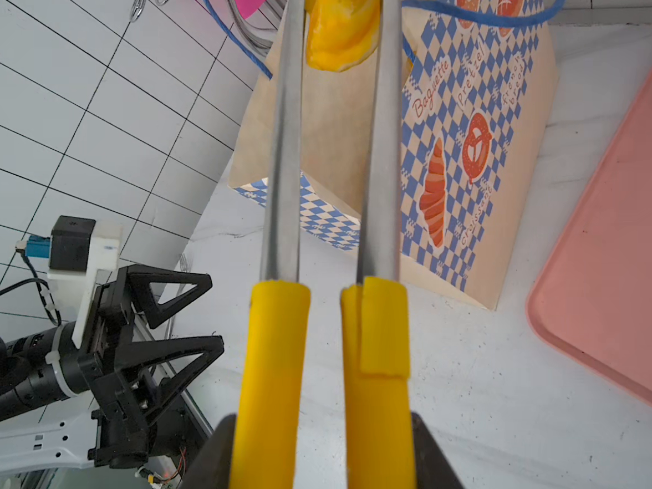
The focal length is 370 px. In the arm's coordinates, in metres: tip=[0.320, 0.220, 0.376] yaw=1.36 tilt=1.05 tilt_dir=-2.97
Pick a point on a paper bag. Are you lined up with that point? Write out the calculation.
Paper bag: pixel (481, 84)
Spot straight below the gripper: (526, 431)
Error right in the image ≈ 0.043 m (measured parallel to the ground, though from here the point appears left of the landing spot)
Error up in the image ≈ 0.234 m
Image right, in the arm's axes = (cos(yaw), sin(yaw)) = (cos(1.36), sin(1.36)) = (0.209, 0.978)
Image up, in the arm's axes = (-sin(yaw), cos(yaw)) = (-0.978, 0.209)
Move = error right × image right + error up × image up = 0.043 × (0.209, 0.978) + 0.234 × (-0.978, 0.209) = (-0.220, 0.091) m
Target = tip + move = (0.320, 0.220) + (-0.220, 0.091) = (0.100, 0.311) m
Length of the move = √((-0.220)² + 0.091²) = 0.238 m
Lined up (within 0.02 m)? 0.238 ≥ 0.02, so no
